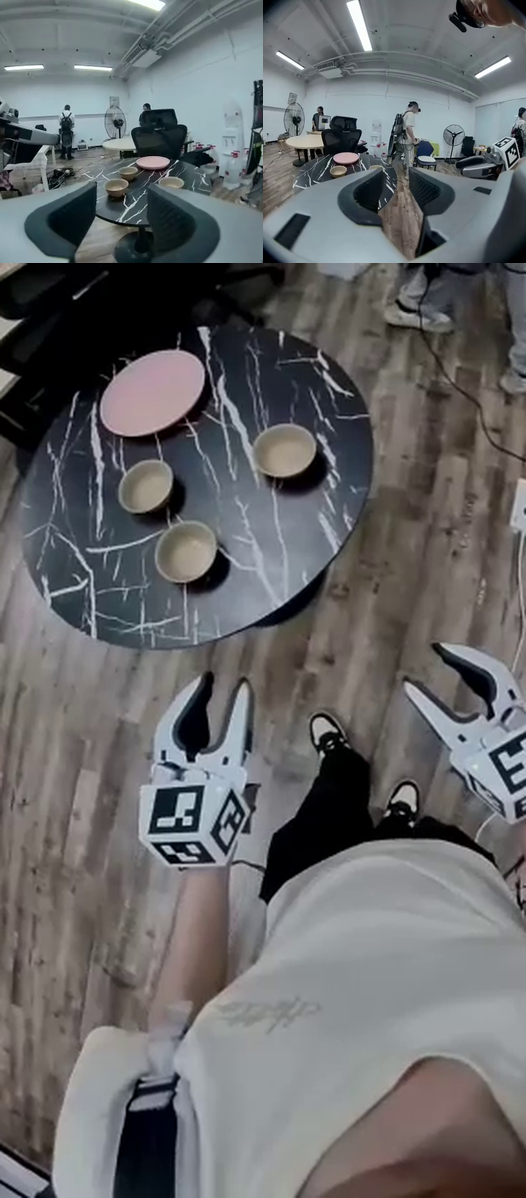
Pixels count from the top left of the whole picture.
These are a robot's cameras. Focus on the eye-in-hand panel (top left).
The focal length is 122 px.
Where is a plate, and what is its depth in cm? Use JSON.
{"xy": [152, 162], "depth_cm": 90.6}
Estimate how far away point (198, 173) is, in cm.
64.4
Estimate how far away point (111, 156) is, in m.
3.72
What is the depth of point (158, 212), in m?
0.08
